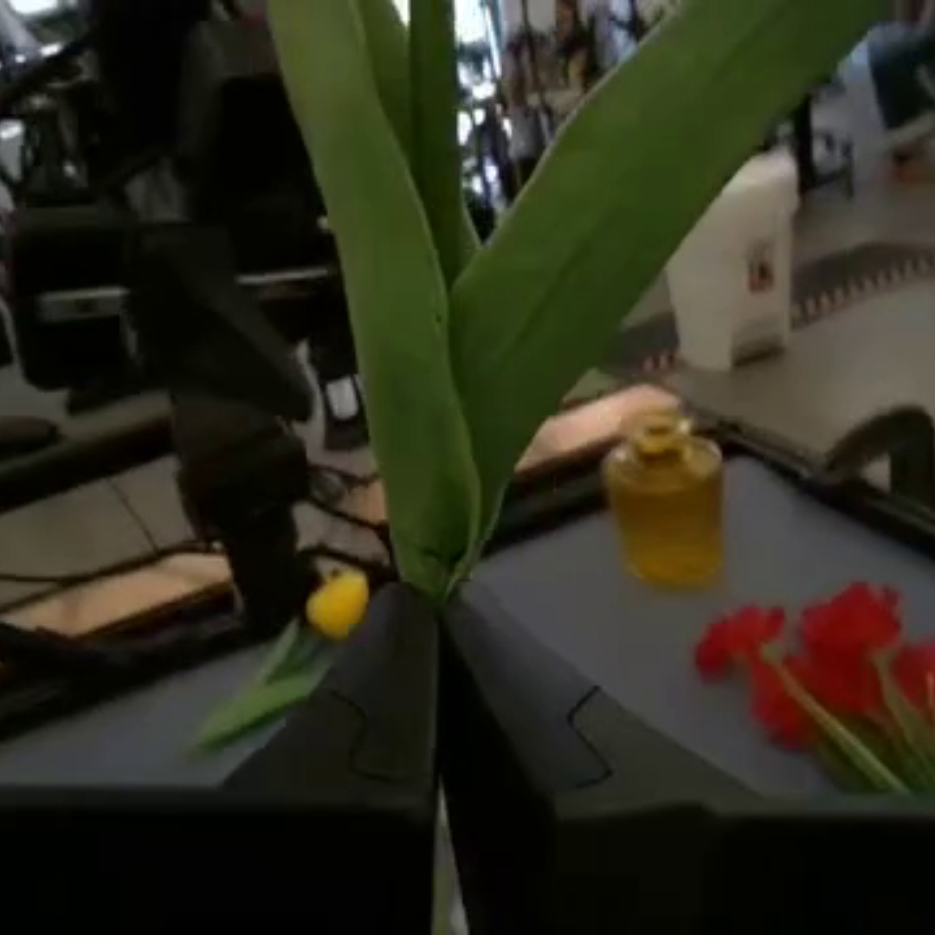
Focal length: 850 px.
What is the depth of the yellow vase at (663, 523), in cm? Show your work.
Actual span: about 10.9 cm
Opposite edges: (663, 411), (663, 585)
Apparent span = 585 - 411 = 174 px
Distance from the camera = focal length * actual span / apparent span = 850 * 10.9 / 174 = 53.2 cm
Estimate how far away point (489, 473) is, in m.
0.117
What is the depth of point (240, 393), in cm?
28.4
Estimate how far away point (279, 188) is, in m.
0.321
